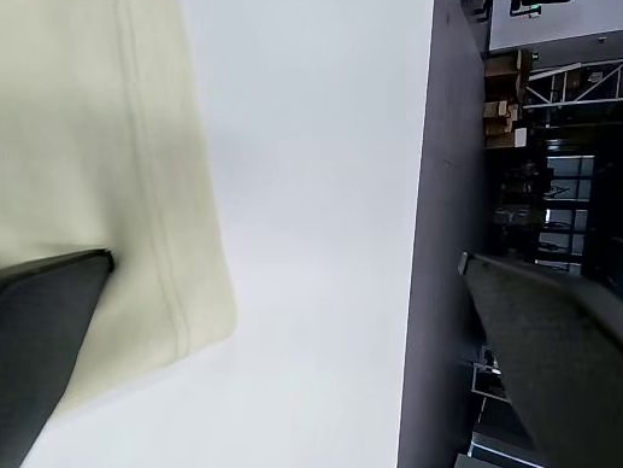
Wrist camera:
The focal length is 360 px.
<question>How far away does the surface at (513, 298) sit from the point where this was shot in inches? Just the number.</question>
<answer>3.1</answer>
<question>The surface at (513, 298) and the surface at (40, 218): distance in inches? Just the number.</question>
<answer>4.1</answer>
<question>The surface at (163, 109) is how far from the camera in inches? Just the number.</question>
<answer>4.1</answer>
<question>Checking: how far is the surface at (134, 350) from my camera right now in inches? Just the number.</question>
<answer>4.0</answer>
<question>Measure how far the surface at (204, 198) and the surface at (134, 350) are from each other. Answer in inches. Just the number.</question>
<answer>2.0</answer>
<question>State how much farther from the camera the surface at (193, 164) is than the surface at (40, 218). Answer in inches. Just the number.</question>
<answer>1.4</answer>
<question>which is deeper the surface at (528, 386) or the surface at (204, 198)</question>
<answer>surface at (204, 198)</answer>
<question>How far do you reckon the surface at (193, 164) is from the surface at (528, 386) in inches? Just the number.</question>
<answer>4.1</answer>
